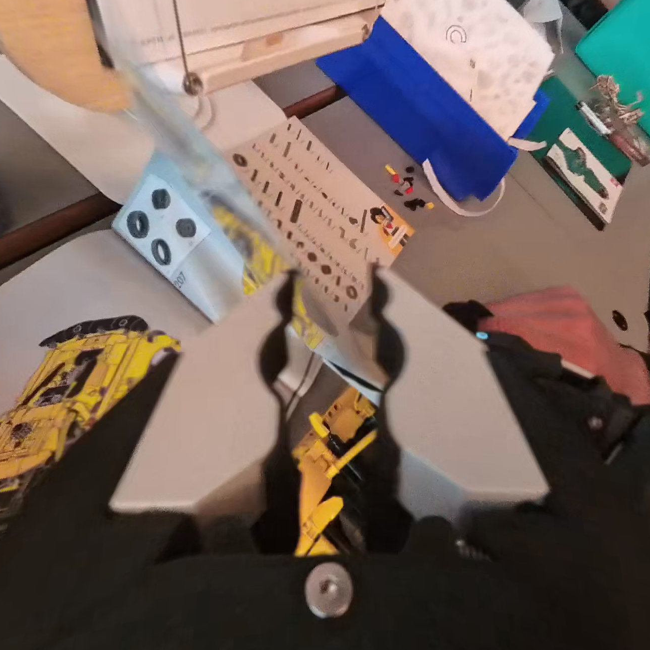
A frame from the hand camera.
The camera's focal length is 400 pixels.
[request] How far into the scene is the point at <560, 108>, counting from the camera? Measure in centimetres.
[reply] Around 87 cm.
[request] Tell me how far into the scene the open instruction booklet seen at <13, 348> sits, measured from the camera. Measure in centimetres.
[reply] 25 cm, roughly.
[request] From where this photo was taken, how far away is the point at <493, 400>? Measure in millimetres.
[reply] It's roughly 81 mm from the lens.
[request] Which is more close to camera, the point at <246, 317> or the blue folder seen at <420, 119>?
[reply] The closer one is the point at <246, 317>.
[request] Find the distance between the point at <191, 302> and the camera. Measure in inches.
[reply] Depth: 12 in.
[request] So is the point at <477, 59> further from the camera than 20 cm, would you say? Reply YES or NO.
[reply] YES.
